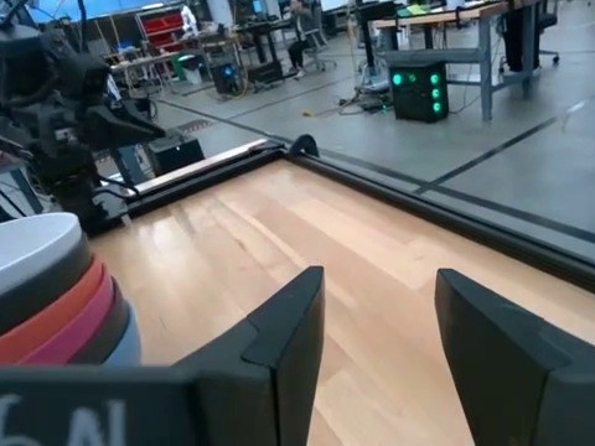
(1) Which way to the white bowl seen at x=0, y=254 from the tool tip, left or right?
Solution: left
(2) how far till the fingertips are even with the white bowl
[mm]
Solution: about 182 mm
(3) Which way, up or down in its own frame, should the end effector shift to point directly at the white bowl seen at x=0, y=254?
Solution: down
